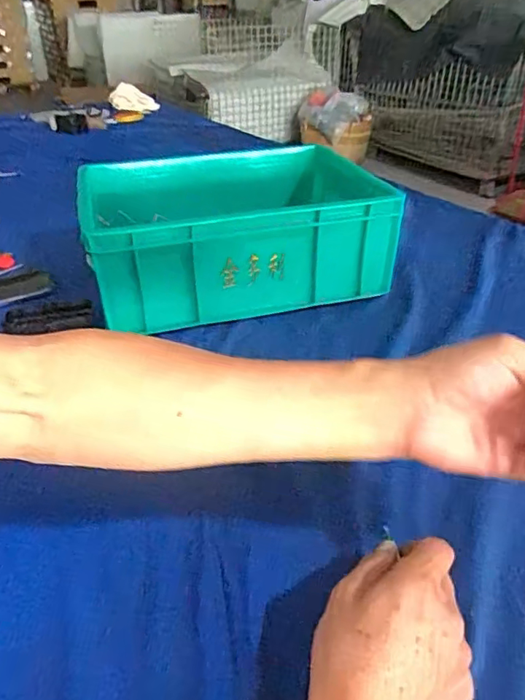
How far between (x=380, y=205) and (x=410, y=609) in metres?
0.501

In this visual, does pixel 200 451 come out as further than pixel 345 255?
No

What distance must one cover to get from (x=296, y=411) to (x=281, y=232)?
14.60 inches

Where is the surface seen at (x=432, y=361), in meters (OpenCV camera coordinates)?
(0.106, 0.007, 0.331)

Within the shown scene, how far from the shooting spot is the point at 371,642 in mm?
291

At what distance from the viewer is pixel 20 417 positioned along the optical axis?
30.8 centimetres

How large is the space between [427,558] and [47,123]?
1855mm

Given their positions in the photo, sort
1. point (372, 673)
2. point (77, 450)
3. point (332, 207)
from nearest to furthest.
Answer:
point (372, 673) → point (77, 450) → point (332, 207)

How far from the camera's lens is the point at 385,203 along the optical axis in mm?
666

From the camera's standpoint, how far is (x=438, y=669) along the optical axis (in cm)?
29.1

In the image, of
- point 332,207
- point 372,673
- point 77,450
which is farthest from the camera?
point 332,207

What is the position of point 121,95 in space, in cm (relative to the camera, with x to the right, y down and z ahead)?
(-51.8, -93.3, 193.9)

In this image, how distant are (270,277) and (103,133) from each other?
1312mm

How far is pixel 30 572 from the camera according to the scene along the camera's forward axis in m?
0.419

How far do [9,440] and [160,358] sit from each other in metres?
0.100

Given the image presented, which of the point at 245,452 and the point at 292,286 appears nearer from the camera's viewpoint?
the point at 245,452

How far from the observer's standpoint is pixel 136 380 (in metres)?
0.328

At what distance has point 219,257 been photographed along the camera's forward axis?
0.652 m

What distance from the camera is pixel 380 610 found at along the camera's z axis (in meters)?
0.299

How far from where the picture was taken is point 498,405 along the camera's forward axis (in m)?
0.351

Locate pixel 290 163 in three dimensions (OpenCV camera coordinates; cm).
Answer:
(4.7, -31.1, 88.1)

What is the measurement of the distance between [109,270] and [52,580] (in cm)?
34.1

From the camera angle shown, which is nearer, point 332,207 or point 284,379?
point 284,379
